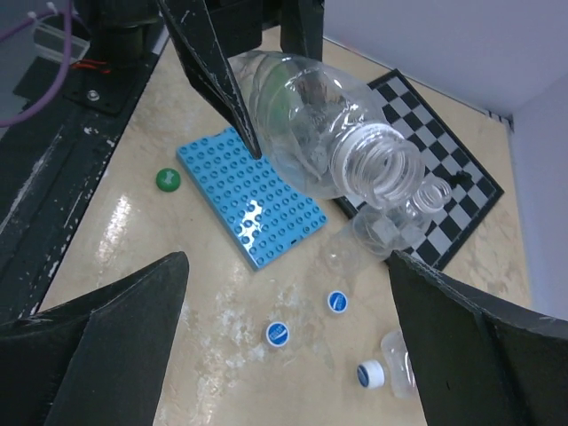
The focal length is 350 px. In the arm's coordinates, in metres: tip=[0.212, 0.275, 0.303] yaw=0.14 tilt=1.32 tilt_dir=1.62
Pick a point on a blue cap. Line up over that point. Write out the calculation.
Blue cap: at (277, 332)
Spot straight below the gripper: (199, 332)
Offset right in the image ≈ 0.088 m
Offset up in the image ≈ 0.002 m
Image right, in the arm's axes = (cos(yaw), sin(yaw)) = (cos(0.14), sin(0.14)) = (0.990, 0.140)
Image up, in the arm's axes = (-sin(yaw), cos(yaw)) = (-0.140, 0.990)
Move = offset right · image right + offset up · image up = 0.088 · (0.990, 0.140) + 0.002 · (-0.140, 0.990) = (0.087, 0.014) m
Goal = tip + move = (0.212, 0.275) + (0.087, 0.014) = (0.299, 0.289) m
Length of the move = √(0.087² + 0.014²) = 0.088 m
Lined up already (within 0.02 m)? 0.088 ≥ 0.02, so no
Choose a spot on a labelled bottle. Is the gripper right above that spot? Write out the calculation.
Labelled bottle: at (326, 138)
Spot straight below the gripper: (199, 332)
Offset right in the image ≈ 0.005 m
Offset up in the image ≈ 0.044 m
Image right, in the arm's axes = (cos(yaw), sin(yaw)) = (cos(0.14), sin(0.14)) = (0.990, 0.140)
Image up, in the arm's axes = (-sin(yaw), cos(yaw)) = (-0.140, 0.990)
Move = offset right · image right + offset up · image up = 0.005 · (0.990, 0.140) + 0.044 · (-0.140, 0.990) = (-0.001, 0.044) m
Goal = tip + move = (0.212, 0.275) + (-0.001, 0.044) = (0.211, 0.319) m
Length of the move = √((-0.001)² + 0.044²) = 0.044 m
Lined up (within 0.02 m)? 0.044 ≥ 0.02, so no
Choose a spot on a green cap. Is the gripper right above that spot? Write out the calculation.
Green cap: at (169, 179)
Spot straight below the gripper: (199, 332)
Offset right in the image ≈ -0.060 m
Offset up in the image ≈ 0.179 m
Image right, in the arm's axes = (cos(yaw), sin(yaw)) = (cos(0.14), sin(0.14)) = (0.990, 0.140)
Image up, in the arm's axes = (-sin(yaw), cos(yaw)) = (-0.140, 0.990)
Move = offset right · image right + offset up · image up = -0.060 · (0.990, 0.140) + 0.179 · (-0.140, 0.990) = (-0.084, 0.169) m
Goal = tip + move = (0.212, 0.275) + (-0.084, 0.169) = (0.128, 0.444) m
Length of the move = √((-0.084)² + 0.169²) = 0.189 m
Lined up (within 0.02 m)? 0.189 ≥ 0.02, so no
